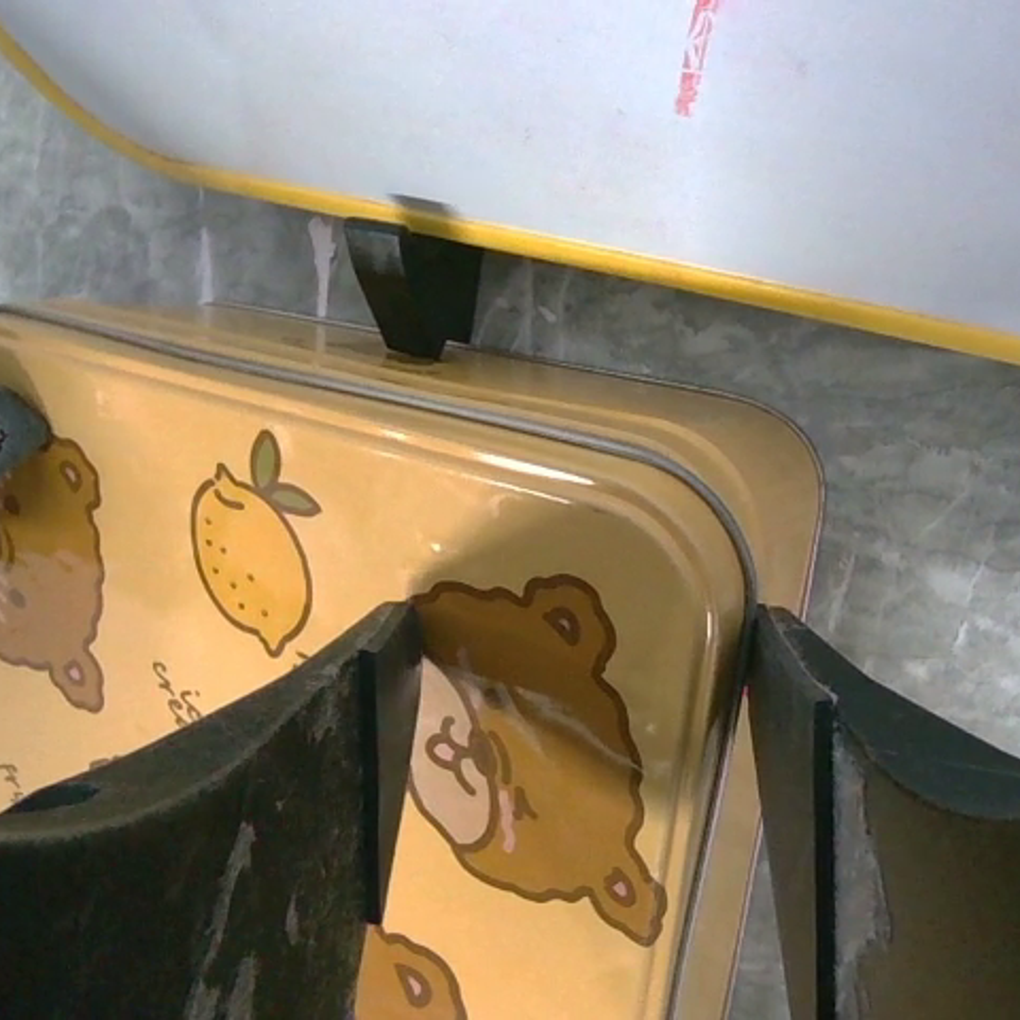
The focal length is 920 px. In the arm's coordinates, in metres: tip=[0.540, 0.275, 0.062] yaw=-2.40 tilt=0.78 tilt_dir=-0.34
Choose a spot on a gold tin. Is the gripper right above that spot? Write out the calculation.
Gold tin: pixel (281, 479)
Where the gripper would land: (591, 621)
Gap right in the image ~ -0.051 m
Gap up in the image ~ 0.022 m
Image right, in the arm's axes = (cos(yaw), sin(yaw)) = (cos(-2.40), sin(-2.40)) = (-0.737, -0.675)
Image up, in the arm's axes = (-sin(yaw), cos(yaw)) = (0.675, -0.737)
Move = gap right * image right + gap up * image up = -0.051 * (-0.737, -0.675) + 0.022 * (0.675, -0.737) = (0.052, 0.018) m
New position = tip + move = (0.540, 0.275) + (0.052, 0.018) = (0.592, 0.293) m
Distance to move = sqrt(0.052**2 + 0.018**2) = 0.055 m
Lined up (within 0.02 m)? 0.055 >= 0.02, so no
